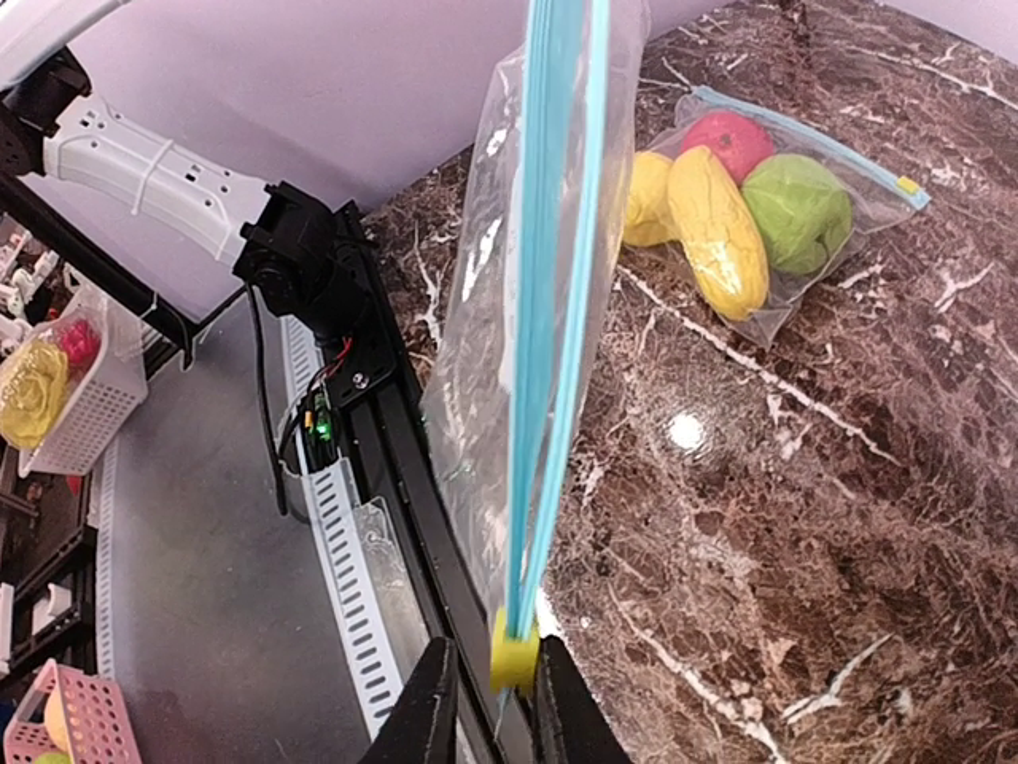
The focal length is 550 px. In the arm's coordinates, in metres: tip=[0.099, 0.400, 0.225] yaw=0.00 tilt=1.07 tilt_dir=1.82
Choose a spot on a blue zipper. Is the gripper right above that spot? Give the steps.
Blue zipper: at (899, 183)
Going straight down, the gripper lands at: (661, 674)
Error right in the image ≈ 0.219 m
Error up in the image ≈ 0.251 m
Image right, in the arm's axes = (cos(yaw), sin(yaw)) = (cos(0.00), sin(0.00)) = (1.000, 0.000)
Image up, in the arm's axes = (-sin(yaw), cos(yaw)) = (0.000, 1.000)
Move = error right · image right + error up · image up = 0.219 · (1.000, 0.000) + 0.251 · (0.000, 1.000) = (0.219, 0.251) m
New position = tip + move = (0.099, 0.400) + (0.219, 0.251) = (0.318, 0.651) m
Distance to move = √(0.219² + 0.251²) = 0.333 m
Lined up (within 0.02 m)? 0.333 ≥ 0.02, so no
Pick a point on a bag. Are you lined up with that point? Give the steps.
Bag: at (743, 190)
Going straight down, the gripper lands at: (661, 674)
Error right in the image ≈ 0.109 m
Error up in the image ≈ 0.270 m
Image right, in the arm's axes = (cos(yaw), sin(yaw)) = (cos(0.00), sin(0.00)) = (1.000, 0.000)
Image up, in the arm's axes = (-sin(yaw), cos(yaw)) = (0.000, 1.000)
Move = error right · image right + error up · image up = 0.109 · (1.000, 0.000) + 0.270 · (0.000, 1.000) = (0.109, 0.270) m
New position = tip + move = (0.099, 0.400) + (0.109, 0.270) = (0.208, 0.670) m
Distance to move = √(0.109² + 0.270²) = 0.291 m
Lined up (within 0.02 m)? 0.291 ≥ 0.02, so no
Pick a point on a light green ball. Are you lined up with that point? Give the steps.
Light green ball: at (797, 199)
Going straight down, the gripper lands at: (661, 674)
Error right in the image ≈ 0.138 m
Error up in the image ≈ 0.242 m
Image right, in the arm's axes = (cos(yaw), sin(yaw)) = (cos(0.00), sin(0.00)) = (1.000, 0.000)
Image up, in the arm's axes = (-sin(yaw), cos(yaw)) = (0.000, 1.000)
Move = error right · image right + error up · image up = 0.138 · (1.000, 0.000) + 0.242 · (0.000, 1.000) = (0.138, 0.242) m
New position = tip + move = (0.099, 0.400) + (0.138, 0.242) = (0.237, 0.642) m
Distance to move = √(0.138² + 0.242²) = 0.279 m
Lined up (within 0.02 m)? 0.279 ≥ 0.02, so no
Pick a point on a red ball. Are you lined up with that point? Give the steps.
Red ball: at (729, 134)
Going straight down, the gripper lands at: (661, 674)
Error right in the image ≈ 0.117 m
Error up in the image ≈ 0.320 m
Image right, in the arm's axes = (cos(yaw), sin(yaw)) = (cos(0.00), sin(0.00)) = (1.000, 0.000)
Image up, in the arm's axes = (-sin(yaw), cos(yaw)) = (0.000, 1.000)
Move = error right · image right + error up · image up = 0.117 · (1.000, 0.000) + 0.320 · (0.000, 1.000) = (0.117, 0.320) m
New position = tip + move = (0.099, 0.400) + (0.117, 0.320) = (0.216, 0.720) m
Distance to move = √(0.117² + 0.320²) = 0.341 m
Lined up (within 0.02 m)? 0.341 ≥ 0.02, so no
